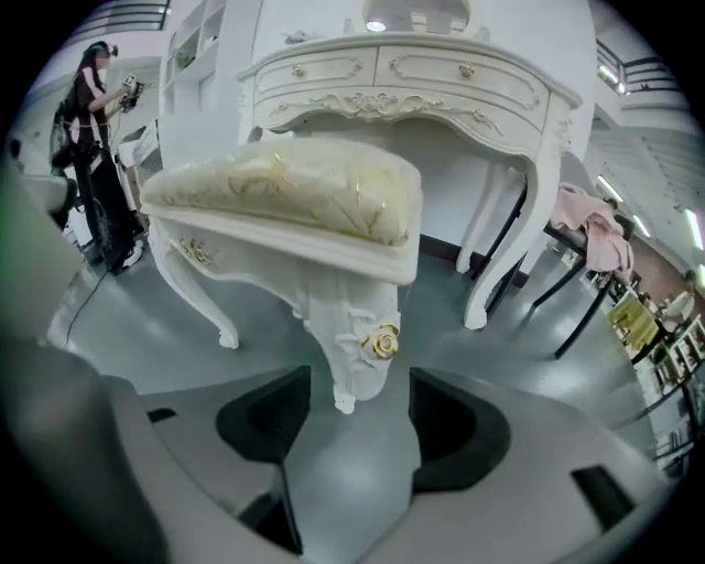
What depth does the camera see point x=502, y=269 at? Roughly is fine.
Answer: 38 cm
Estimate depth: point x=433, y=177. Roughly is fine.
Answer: 65 cm
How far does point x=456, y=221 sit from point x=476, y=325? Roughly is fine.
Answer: 51 cm
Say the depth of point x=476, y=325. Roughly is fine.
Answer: 55 cm
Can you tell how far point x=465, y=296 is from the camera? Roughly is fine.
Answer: 68 cm
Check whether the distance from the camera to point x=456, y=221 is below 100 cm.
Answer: Yes
